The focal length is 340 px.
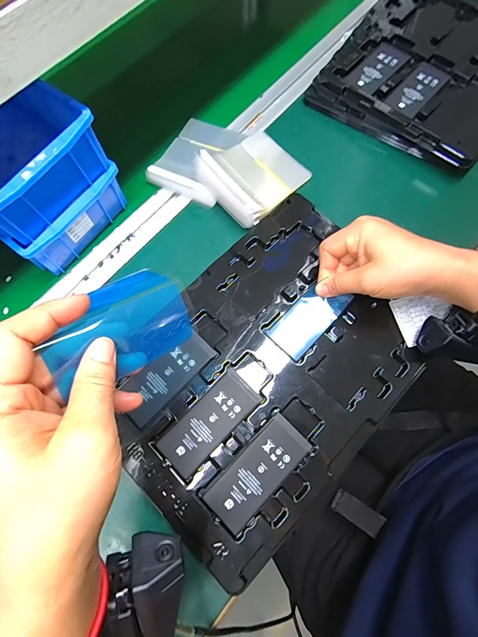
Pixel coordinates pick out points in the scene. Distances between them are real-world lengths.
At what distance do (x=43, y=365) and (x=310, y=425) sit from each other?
23.3 cm

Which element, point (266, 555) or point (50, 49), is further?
point (266, 555)

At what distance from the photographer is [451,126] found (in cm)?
40.8

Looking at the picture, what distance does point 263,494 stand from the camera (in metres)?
0.298

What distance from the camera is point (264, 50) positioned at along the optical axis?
2.797 ft

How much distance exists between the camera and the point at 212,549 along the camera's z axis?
283 millimetres

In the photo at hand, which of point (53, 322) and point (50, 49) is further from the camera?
point (50, 49)

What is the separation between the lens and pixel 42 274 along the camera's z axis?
15.30 inches

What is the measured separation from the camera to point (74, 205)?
340mm

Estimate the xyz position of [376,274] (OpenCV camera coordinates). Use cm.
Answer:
(11.8, -3.8, 29.4)

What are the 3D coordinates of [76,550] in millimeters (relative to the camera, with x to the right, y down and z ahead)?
(-69, 98, 144)

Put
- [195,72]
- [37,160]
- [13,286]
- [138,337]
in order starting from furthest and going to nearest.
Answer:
[195,72] > [13,286] > [37,160] > [138,337]

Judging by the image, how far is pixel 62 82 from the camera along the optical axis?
0.772 m

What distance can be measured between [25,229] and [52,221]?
2.6cm

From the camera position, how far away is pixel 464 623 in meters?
0.203

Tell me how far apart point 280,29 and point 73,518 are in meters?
1.027

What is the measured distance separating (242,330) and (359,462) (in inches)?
11.35

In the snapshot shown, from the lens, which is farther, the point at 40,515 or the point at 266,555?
the point at 266,555

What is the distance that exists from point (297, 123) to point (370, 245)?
0.792 ft

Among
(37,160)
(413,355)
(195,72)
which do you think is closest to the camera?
(37,160)

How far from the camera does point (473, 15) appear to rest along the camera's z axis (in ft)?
1.581

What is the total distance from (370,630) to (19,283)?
0.461 meters

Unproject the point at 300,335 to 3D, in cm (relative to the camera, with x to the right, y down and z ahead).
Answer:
(7.6, 2.1, 42.3)
